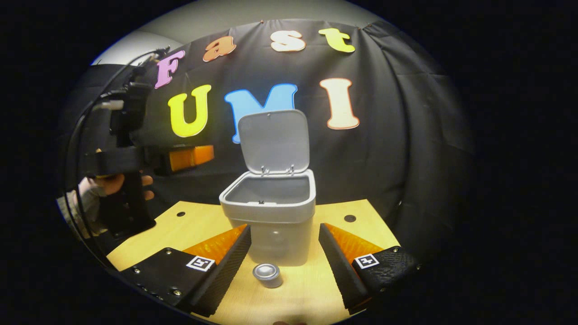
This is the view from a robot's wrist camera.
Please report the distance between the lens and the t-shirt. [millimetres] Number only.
not found
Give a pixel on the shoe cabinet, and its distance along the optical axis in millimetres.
can't see any shoe cabinet
Where in the image can you see the garbage bin?
(271, 212)
